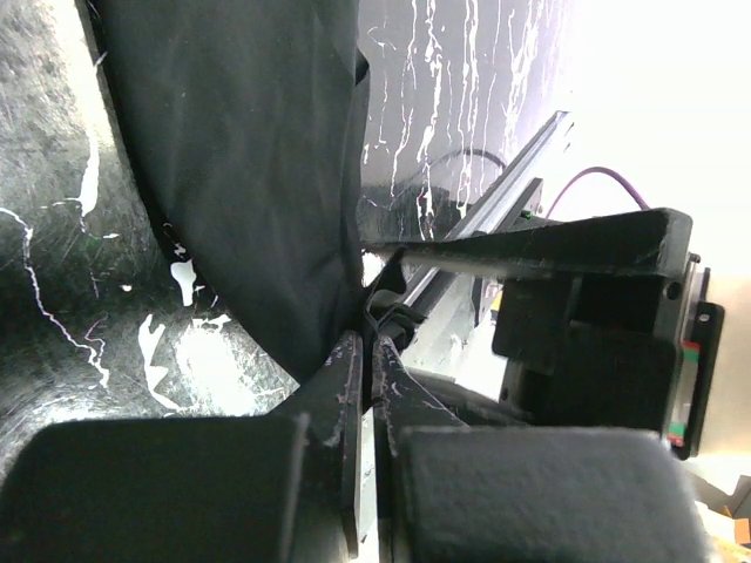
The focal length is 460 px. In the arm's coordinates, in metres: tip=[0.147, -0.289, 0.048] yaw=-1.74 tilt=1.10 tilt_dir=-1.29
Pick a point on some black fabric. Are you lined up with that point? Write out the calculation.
Black fabric: pixel (241, 96)
Spot straight below the gripper: (332, 332)
Offset right in the picture ~ -0.009 m
Offset up in the picture ~ 0.074 m
Picture right, in the arm's axes = (cos(yaw), sin(yaw)) = (cos(-1.74), sin(-1.74)) = (-0.168, -0.986)
Picture up, in the arm's axes = (-sin(yaw), cos(yaw)) = (0.986, -0.168)
Move = offset right * picture right + offset up * picture up = -0.009 * (-0.168, -0.986) + 0.074 * (0.986, -0.168) = (0.074, -0.004) m
New position = tip + move = (0.147, -0.289) + (0.074, -0.004) = (0.221, -0.293) m
Length of the move = sqrt(0.074**2 + (-0.004)**2) = 0.074 m
Lined up (within 0.02 m)? 0.074 >= 0.02, so no
